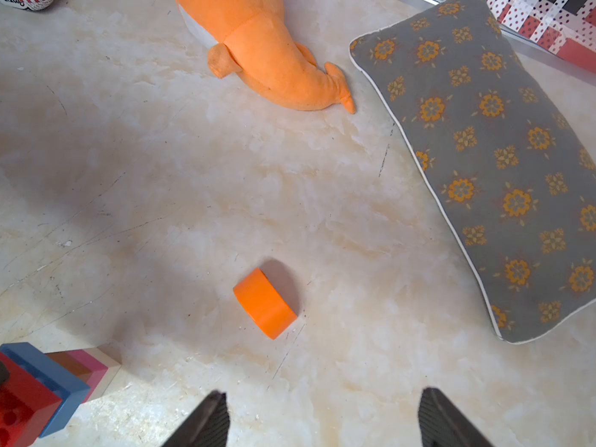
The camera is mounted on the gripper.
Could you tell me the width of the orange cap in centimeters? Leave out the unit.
3.1
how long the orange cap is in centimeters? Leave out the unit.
6.0
